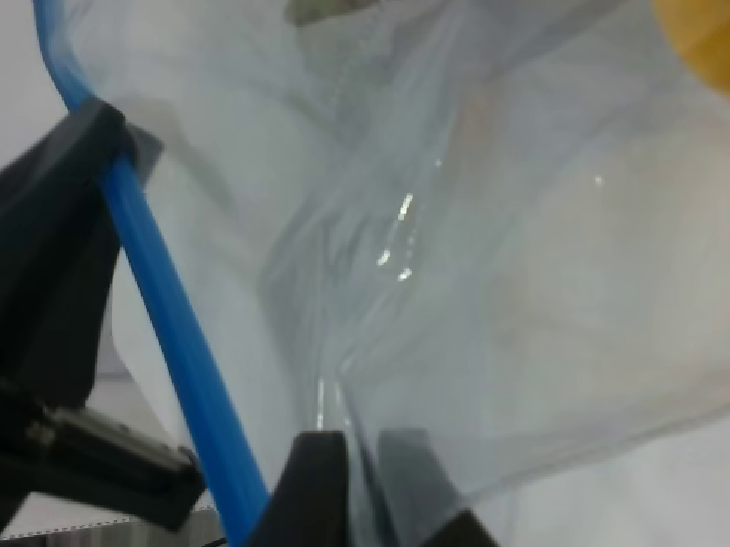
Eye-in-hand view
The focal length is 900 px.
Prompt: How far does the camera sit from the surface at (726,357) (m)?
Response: 0.247 meters.

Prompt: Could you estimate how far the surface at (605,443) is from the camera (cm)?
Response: 27.4 centimeters.

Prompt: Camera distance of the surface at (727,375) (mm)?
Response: 246 millimeters.

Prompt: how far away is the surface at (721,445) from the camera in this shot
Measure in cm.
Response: 24.3 centimeters.

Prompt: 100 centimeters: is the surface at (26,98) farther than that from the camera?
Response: No.

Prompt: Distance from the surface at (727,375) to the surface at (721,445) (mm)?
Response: 18 millimeters.

